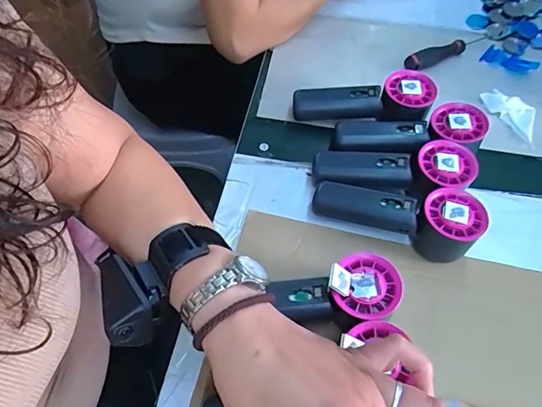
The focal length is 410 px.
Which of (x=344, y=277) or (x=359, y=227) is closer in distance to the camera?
(x=344, y=277)

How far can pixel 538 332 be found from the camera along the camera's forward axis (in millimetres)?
379

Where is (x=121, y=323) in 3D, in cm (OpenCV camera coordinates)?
(-9.4, 7.6, 26.1)

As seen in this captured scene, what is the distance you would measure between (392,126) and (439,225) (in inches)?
5.26

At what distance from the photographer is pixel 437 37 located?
1.836 feet

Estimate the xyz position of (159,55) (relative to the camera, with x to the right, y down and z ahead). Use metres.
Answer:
(-0.188, -0.249, 0.699)

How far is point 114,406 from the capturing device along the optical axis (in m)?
0.381

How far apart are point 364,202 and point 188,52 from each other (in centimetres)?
42.3

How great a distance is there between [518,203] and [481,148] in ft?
0.247

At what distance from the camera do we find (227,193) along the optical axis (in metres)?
0.452

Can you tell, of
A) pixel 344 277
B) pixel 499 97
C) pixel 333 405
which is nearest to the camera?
pixel 333 405

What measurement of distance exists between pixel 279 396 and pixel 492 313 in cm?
26.0

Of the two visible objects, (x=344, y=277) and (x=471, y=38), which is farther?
(x=471, y=38)

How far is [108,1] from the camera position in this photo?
638mm

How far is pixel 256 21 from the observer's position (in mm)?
521

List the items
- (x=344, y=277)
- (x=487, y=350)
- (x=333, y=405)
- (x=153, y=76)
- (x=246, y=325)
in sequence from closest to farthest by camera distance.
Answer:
1. (x=333, y=405)
2. (x=246, y=325)
3. (x=344, y=277)
4. (x=487, y=350)
5. (x=153, y=76)

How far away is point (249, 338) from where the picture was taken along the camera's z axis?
0.247 metres

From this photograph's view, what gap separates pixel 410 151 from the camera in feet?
1.400

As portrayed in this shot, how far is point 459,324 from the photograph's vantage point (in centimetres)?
39.1

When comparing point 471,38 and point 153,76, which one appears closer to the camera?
point 471,38

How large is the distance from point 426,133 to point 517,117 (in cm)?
15.5

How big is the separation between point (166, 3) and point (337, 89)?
12.99 inches

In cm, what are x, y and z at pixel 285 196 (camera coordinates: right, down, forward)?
(1.5, -0.8, 44.5)
